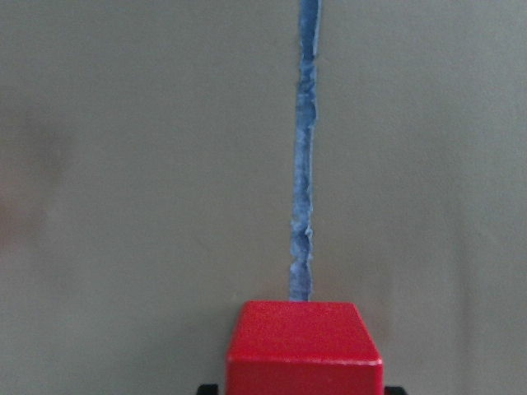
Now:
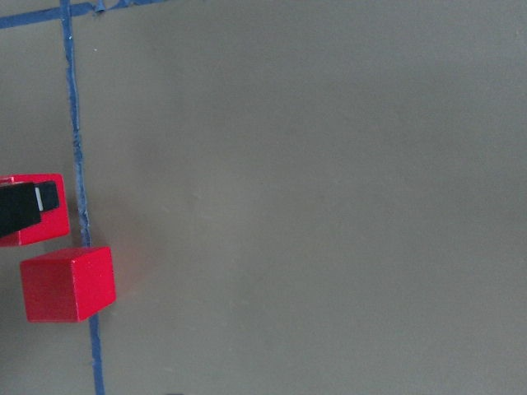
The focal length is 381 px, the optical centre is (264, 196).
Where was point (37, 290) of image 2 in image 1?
out of view
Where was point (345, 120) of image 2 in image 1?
out of view
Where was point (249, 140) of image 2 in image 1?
out of view
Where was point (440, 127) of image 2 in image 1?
out of view
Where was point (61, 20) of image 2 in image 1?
out of view
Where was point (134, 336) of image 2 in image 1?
out of view
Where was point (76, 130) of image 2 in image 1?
[306, 59]
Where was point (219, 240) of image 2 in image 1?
out of view
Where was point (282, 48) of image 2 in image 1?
out of view
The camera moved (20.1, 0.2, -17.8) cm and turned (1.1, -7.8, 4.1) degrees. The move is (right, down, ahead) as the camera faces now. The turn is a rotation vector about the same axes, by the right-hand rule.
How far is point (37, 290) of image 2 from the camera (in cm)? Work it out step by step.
Same point in image 1: out of view, so can't triangulate
Estimated depth ≈ 29.8 cm
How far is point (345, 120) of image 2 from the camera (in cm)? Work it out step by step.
Same point in image 1: out of view, so can't triangulate
Estimated depth ≈ 28.9 cm
